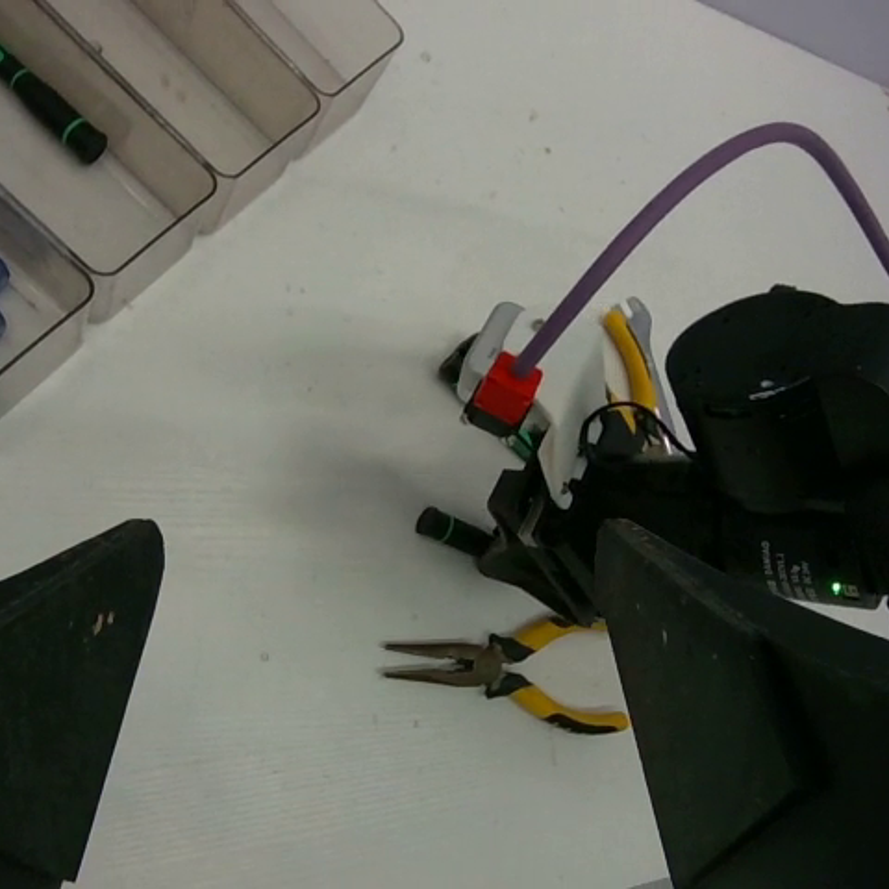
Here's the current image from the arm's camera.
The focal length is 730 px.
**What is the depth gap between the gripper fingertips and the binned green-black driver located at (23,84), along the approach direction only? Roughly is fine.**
Still 11 inches.

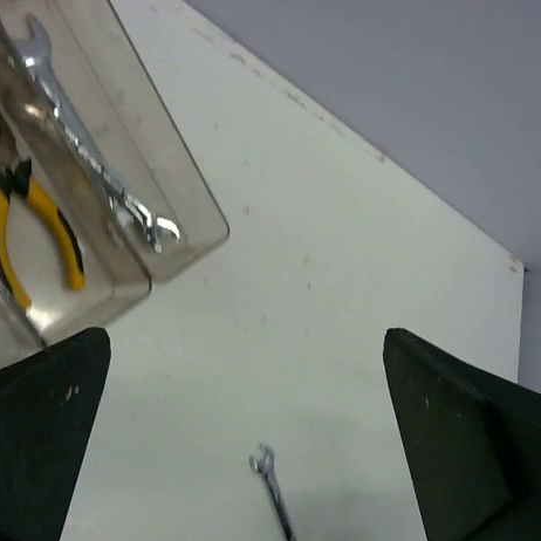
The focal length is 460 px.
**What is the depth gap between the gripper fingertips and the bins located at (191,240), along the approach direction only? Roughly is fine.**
Still 8 inches.

